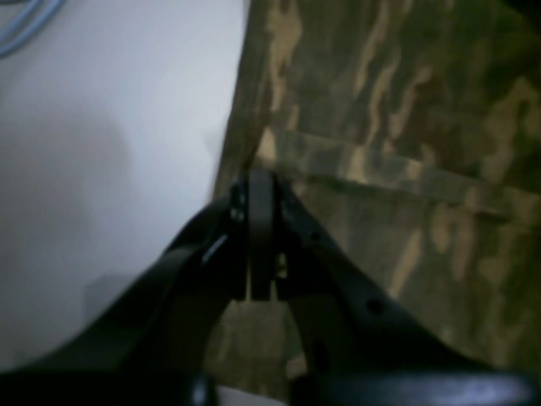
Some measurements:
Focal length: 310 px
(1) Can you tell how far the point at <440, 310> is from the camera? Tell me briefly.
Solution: I'd estimate 181 mm.
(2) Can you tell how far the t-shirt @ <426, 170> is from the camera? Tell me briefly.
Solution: I'd estimate 178 mm.
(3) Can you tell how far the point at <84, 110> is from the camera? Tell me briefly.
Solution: I'd estimate 199 mm.
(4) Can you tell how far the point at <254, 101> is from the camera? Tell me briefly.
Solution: I'd estimate 191 mm.
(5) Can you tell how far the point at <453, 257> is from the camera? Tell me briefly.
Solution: I'd estimate 181 mm.
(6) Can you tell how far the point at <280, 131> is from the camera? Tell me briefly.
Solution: I'd estimate 172 mm.
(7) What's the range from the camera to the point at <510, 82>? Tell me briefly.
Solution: That's 184 mm.
